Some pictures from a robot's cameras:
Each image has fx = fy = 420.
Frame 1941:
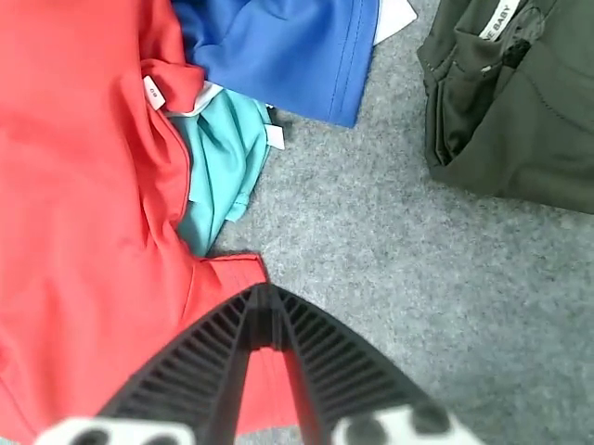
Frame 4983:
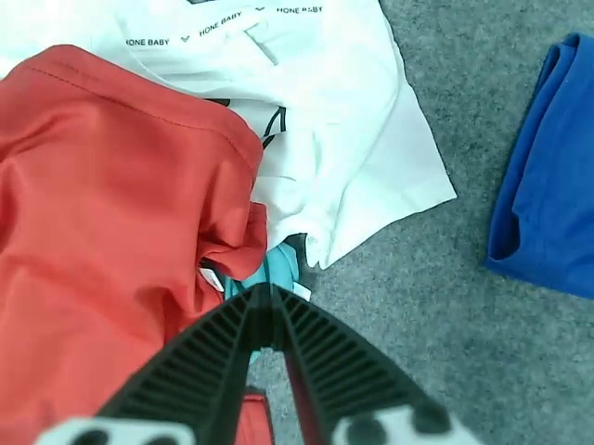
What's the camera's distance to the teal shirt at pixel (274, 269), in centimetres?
around 24.7 cm
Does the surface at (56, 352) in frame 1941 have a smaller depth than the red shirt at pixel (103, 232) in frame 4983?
no
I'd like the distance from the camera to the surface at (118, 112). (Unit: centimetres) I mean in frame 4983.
around 20.2 cm
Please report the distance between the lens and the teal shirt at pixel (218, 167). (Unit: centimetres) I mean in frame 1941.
around 23.8 cm
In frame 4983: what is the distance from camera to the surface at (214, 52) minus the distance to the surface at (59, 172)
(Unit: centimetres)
around 5.9 cm
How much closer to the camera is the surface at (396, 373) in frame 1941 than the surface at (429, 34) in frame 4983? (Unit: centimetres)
17.0 cm
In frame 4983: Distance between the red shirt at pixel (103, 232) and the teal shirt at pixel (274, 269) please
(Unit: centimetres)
around 9.7 cm
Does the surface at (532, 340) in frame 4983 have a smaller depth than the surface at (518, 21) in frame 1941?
no
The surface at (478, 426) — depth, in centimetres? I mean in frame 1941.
around 23.1 cm
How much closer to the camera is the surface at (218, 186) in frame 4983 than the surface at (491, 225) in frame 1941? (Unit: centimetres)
4.5 cm
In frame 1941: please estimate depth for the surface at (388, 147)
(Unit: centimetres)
around 24.5 cm
